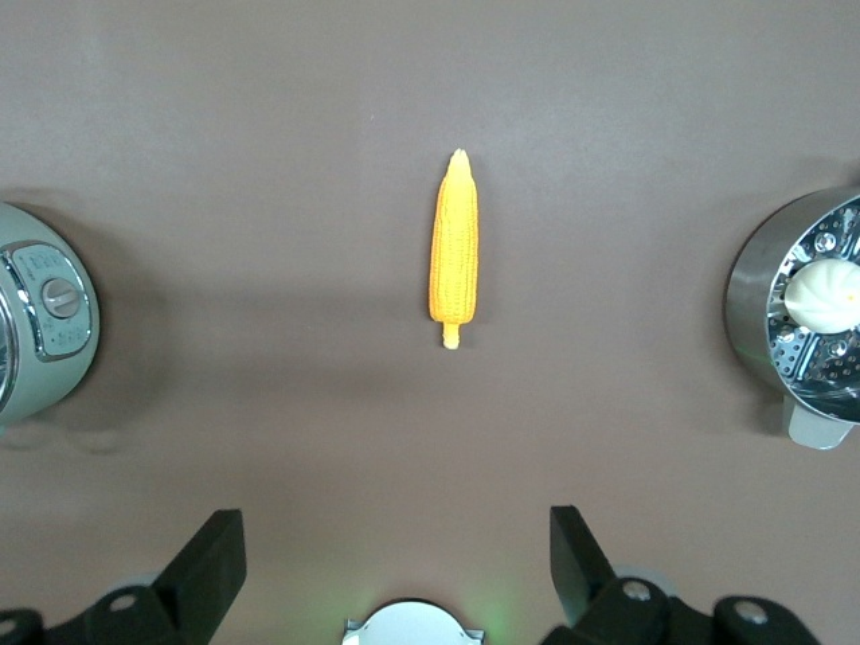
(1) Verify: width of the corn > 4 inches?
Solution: No
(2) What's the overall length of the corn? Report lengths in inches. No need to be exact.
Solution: About 8 inches
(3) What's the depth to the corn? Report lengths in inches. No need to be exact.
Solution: About 21 inches
